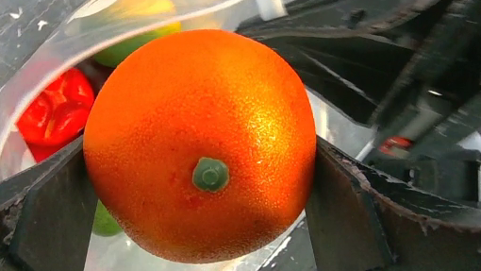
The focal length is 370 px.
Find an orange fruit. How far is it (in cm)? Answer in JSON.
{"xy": [198, 139], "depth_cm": 9.8}
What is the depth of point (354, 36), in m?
0.135
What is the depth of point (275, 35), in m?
0.169
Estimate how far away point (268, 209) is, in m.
0.102
